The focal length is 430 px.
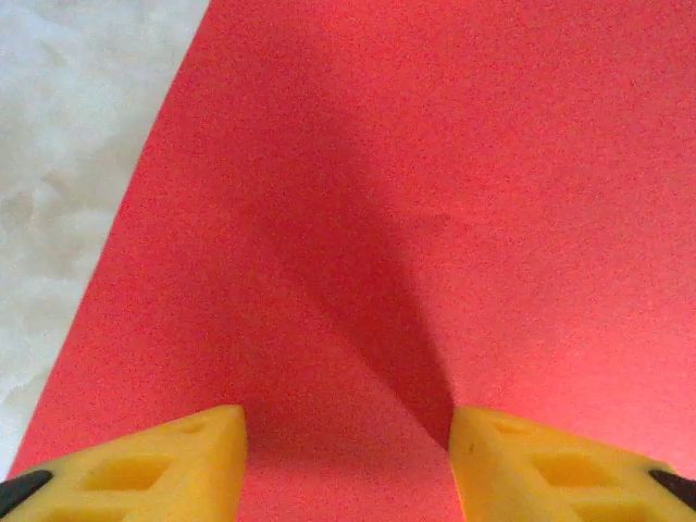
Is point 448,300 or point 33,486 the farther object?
point 448,300

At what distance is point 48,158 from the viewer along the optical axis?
89 millimetres

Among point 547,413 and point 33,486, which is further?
point 547,413

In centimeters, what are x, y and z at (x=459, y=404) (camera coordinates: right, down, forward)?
(2.4, 2.9, 9.1)

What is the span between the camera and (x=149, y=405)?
0.10 metres

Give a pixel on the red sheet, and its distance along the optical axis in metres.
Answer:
[456, 163], 0.082 metres

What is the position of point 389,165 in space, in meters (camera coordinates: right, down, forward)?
(0.008, -0.019, 0.083)

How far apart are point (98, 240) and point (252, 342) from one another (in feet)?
0.13

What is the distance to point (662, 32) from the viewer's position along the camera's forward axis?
0.245 feet

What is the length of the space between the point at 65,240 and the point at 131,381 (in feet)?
0.11

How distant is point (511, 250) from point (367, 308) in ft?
0.10

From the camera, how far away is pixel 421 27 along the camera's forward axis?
0.08 metres

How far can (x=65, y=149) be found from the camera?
0.09 meters

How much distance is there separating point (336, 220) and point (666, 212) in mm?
63

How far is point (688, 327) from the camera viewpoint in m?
0.08

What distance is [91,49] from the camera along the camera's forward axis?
8.4 cm

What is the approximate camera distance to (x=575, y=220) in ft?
0.27

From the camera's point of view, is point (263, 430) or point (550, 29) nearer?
point (550, 29)
